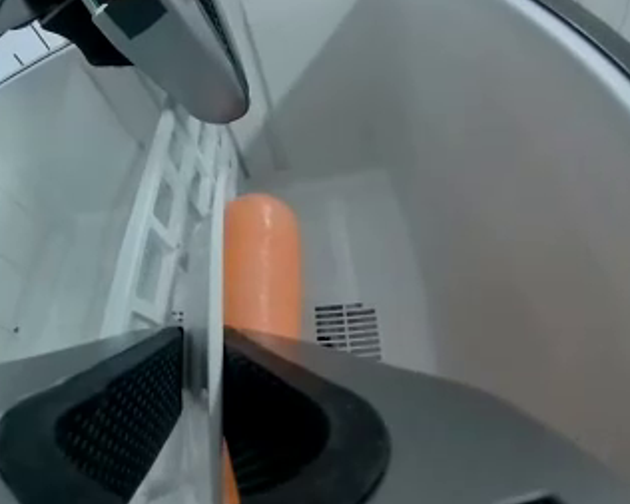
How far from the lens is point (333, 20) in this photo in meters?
0.17

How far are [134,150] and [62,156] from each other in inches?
3.22

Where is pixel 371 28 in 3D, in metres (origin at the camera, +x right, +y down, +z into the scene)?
(0.048, -0.141, 0.174)

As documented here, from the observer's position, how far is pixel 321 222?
28.4cm

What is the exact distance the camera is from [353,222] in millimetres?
282

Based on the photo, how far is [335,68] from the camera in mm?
199

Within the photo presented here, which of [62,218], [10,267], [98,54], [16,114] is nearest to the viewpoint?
[98,54]

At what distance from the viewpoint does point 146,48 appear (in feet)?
0.28

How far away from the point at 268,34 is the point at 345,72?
0.211 feet

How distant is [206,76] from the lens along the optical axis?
10.4 cm

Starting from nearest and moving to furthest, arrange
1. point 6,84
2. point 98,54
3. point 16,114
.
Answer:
1. point 98,54
2. point 6,84
3. point 16,114

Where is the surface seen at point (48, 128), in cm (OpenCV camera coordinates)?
(-22.8, -10.3, 17.8)

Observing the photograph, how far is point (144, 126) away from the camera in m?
0.20

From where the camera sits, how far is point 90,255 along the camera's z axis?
0.26 metres

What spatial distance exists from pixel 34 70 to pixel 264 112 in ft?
0.64

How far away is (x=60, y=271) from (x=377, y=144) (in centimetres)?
34.9

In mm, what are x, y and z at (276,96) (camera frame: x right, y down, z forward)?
(-24, -118, 212)

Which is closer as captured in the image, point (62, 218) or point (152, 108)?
point (152, 108)

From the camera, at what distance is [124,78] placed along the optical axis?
16.1cm

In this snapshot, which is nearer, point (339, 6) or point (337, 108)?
point (339, 6)

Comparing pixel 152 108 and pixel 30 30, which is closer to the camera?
pixel 152 108

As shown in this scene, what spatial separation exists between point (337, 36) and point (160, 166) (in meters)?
0.15

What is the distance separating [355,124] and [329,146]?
1.22 inches
